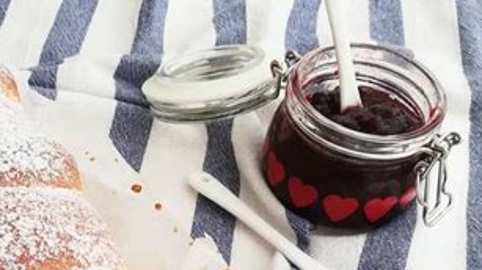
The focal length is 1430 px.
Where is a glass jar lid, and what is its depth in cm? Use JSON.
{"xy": [212, 83], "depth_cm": 65.8}
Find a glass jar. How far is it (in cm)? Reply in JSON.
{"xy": [325, 135], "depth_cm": 60.1}
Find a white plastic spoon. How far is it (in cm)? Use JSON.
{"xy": [310, 267], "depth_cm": 61.1}
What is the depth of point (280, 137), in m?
0.630
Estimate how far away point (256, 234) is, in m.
0.629
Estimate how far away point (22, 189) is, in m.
0.541
